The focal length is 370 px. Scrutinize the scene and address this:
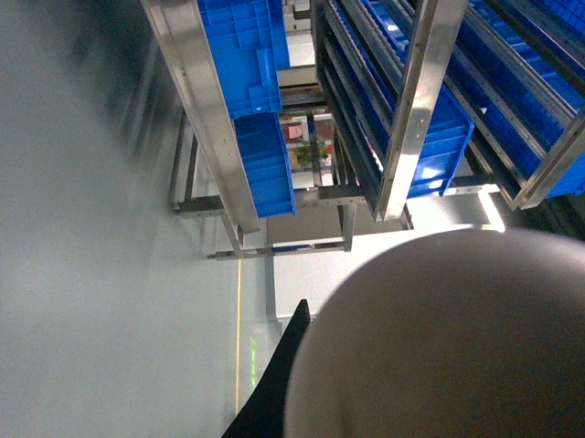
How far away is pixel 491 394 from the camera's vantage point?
0.227 ft

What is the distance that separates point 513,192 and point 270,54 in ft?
2.971

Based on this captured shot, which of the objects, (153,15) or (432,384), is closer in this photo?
(432,384)

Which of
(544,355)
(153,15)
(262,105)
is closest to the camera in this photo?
(544,355)

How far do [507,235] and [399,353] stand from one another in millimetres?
44

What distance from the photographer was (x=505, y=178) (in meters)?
1.230

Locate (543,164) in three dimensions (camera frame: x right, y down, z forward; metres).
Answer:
(0.677, -0.174, 1.009)

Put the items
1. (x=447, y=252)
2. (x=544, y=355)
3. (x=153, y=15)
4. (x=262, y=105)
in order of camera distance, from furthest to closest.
(x=262, y=105) > (x=153, y=15) > (x=447, y=252) > (x=544, y=355)

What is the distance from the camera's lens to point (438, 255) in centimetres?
9.6

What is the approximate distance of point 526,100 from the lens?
1127 mm

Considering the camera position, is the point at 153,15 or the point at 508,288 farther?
the point at 153,15

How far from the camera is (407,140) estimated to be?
0.969m

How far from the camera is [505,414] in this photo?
0.067 m

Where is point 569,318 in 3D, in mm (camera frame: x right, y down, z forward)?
(56, 19, 75)

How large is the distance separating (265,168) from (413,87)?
1.686 feet

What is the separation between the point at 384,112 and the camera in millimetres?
1175

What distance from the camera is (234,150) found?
98.8 centimetres

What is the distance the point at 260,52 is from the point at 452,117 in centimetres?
54.1

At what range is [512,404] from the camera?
0.067 metres

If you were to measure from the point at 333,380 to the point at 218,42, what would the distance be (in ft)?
2.871

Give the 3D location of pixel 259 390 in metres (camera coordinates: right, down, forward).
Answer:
(-0.011, 0.044, 0.099)

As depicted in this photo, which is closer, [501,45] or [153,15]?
[153,15]
